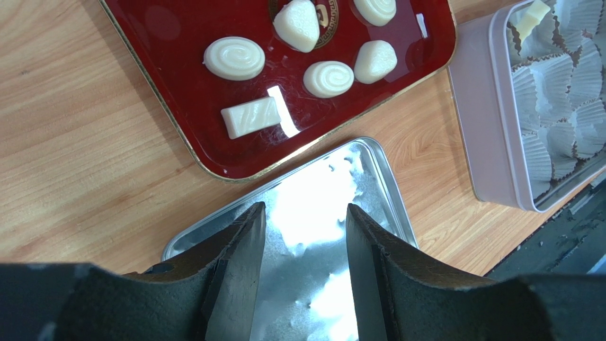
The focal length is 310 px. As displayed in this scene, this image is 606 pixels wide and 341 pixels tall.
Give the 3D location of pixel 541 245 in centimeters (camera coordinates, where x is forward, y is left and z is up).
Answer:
(37.8, -29.1, -8.9)

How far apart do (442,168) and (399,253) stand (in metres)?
0.238

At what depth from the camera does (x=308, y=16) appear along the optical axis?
208 mm

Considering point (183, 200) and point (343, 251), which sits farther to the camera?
point (343, 251)

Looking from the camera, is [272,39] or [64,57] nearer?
[64,57]

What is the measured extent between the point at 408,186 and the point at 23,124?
278 millimetres

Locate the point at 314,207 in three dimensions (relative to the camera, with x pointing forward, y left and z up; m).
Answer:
(0.244, -0.006, -0.027)

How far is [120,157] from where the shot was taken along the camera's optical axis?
187 millimetres

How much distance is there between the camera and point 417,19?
0.864 ft

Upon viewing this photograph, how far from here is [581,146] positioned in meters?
0.336

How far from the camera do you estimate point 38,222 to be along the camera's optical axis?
17.4 cm

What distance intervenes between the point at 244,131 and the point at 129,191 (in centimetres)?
8.0

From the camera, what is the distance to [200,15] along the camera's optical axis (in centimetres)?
19.5

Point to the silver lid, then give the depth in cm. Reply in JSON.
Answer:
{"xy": [320, 206], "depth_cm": 24.6}

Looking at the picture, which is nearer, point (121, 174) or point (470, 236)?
point (121, 174)

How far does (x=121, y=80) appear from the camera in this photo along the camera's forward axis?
183mm

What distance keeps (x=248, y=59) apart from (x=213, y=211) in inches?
4.13

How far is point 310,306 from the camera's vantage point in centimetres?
25.3
